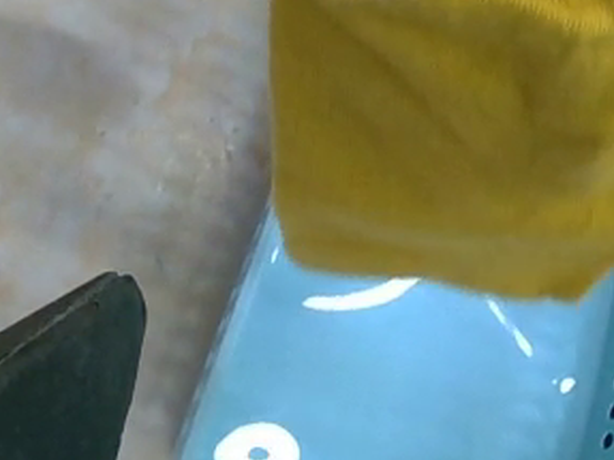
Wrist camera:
Question: How far off is the point at 108,289 from whoever took this picture?
Answer: 14.1 cm

Question: What's the camera's distance to the point at 247,16?
Answer: 45.8 cm

Question: camera to the point at 375,326 distance pls
Answer: 44.0 cm

Question: Do you think the point at 358,426 or the point at 544,163 is closer to the camera?
Answer: the point at 544,163

Question: How far back from the lens is the point at 529,234?
Answer: 15.7 cm

Question: Camera distance of the point at 146,456?
Answer: 40.3 cm

Question: Give me the direct distance from the point at 247,16 to the point at 544,163.
Answer: 34.0 cm

